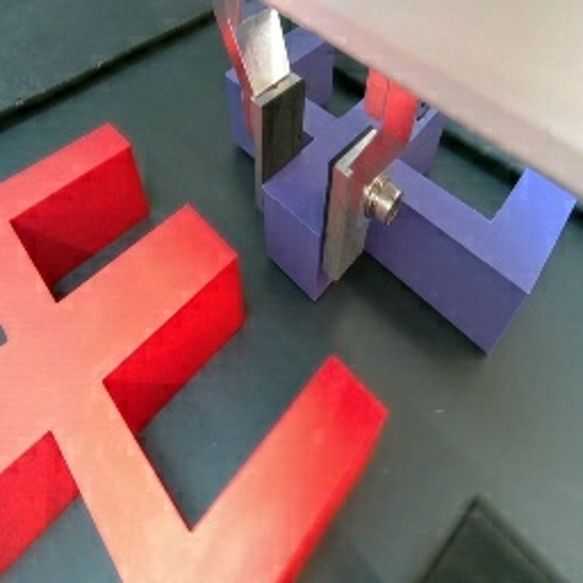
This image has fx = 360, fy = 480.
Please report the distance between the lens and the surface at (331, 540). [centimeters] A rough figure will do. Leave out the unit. 11
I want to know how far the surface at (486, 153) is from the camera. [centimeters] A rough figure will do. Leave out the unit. 19
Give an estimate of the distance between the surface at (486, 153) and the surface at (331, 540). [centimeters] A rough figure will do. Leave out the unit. 17
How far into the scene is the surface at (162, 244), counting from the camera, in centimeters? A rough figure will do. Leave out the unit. 13
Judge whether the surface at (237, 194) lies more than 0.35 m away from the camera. no
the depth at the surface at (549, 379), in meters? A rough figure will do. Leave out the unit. 0.14
